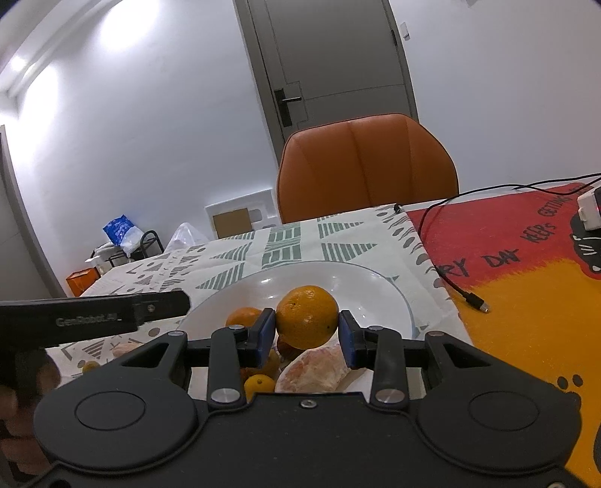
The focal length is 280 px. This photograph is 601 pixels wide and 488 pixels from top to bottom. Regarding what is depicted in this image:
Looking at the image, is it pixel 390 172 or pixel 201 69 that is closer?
pixel 390 172

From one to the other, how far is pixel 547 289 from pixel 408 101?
158.4 centimetres

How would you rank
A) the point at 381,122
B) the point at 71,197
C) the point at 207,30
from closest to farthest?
the point at 381,122
the point at 207,30
the point at 71,197

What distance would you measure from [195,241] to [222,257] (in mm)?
1332

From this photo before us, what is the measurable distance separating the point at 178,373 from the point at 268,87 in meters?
1.69

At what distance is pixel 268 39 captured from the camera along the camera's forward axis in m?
1.30

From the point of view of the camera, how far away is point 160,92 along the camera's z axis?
1.42m

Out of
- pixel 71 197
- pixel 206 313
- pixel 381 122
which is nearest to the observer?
pixel 206 313

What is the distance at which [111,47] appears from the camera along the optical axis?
1.23m

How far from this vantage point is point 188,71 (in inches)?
54.04

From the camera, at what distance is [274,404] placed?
5.4 centimetres

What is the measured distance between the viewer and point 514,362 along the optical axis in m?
0.16

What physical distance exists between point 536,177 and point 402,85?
109.7 cm

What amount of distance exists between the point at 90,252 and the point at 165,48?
179.5 centimetres

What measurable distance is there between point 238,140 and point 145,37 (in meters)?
1.07

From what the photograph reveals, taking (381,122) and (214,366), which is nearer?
(214,366)

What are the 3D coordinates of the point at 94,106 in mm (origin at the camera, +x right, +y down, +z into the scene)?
(-1582, -1048, 1411)

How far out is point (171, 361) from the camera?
68 millimetres

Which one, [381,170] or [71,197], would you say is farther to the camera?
[71,197]

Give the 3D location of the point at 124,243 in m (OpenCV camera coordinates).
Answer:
(-1.285, -0.030, 1.654)

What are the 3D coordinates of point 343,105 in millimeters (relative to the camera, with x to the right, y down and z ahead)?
(203, -831, 1478)

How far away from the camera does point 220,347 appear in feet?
0.26

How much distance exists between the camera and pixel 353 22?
124.4cm
